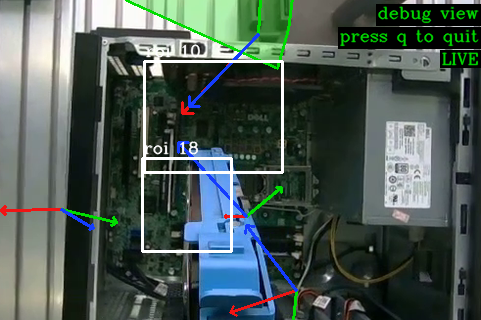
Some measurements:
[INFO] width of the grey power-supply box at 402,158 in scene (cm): 15
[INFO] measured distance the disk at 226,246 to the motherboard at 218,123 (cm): 37
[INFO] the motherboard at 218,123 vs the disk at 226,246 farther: motherboard
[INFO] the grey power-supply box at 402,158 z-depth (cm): 35
